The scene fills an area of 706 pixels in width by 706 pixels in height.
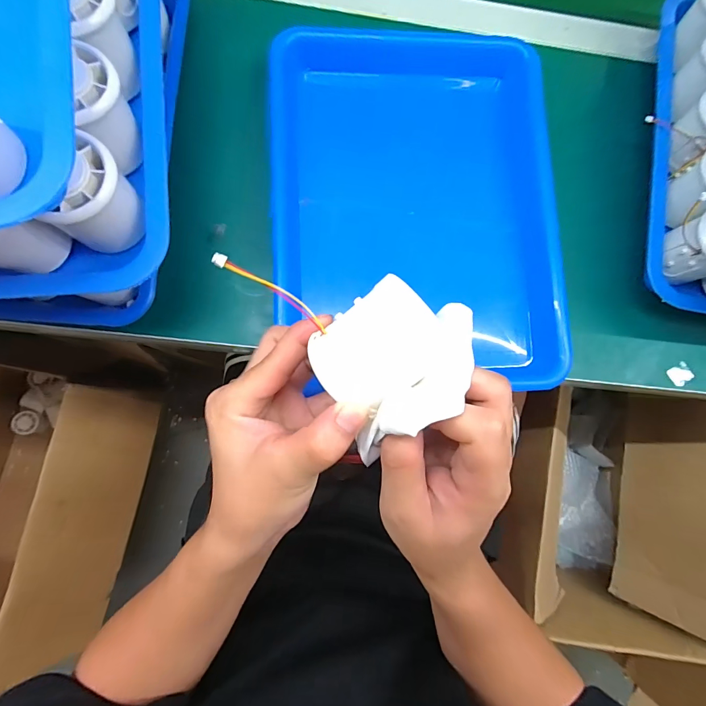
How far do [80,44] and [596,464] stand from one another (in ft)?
3.887

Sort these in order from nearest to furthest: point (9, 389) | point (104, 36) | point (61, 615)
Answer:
point (104, 36)
point (61, 615)
point (9, 389)

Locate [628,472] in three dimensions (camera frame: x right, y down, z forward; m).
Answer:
(0.608, 0.263, 0.801)

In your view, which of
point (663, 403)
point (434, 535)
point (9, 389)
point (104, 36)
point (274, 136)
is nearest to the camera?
point (434, 535)

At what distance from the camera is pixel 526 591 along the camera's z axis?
2.022 feet

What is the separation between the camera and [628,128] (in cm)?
37.2

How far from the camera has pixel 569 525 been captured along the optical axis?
910mm

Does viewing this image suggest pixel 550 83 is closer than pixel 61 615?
Yes

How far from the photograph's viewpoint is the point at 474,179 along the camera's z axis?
35.3cm

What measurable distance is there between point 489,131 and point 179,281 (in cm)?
32.3

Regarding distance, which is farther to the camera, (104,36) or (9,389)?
(9,389)

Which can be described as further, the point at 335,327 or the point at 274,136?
the point at 274,136

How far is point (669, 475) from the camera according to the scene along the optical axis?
0.734 meters

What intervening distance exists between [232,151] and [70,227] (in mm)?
179

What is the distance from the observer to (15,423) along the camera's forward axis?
35.55 inches

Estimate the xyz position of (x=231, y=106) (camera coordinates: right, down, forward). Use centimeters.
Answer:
(-11.6, -23.6, 34.7)

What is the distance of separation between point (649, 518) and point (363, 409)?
2.940ft

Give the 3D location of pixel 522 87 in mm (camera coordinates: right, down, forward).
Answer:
(160, -251, 343)

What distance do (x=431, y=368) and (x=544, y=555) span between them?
2.080ft

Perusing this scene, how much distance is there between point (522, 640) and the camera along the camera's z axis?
269 mm

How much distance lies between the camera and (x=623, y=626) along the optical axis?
0.687m

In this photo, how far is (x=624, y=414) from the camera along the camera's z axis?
2.696 feet

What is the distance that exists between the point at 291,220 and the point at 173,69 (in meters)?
0.163
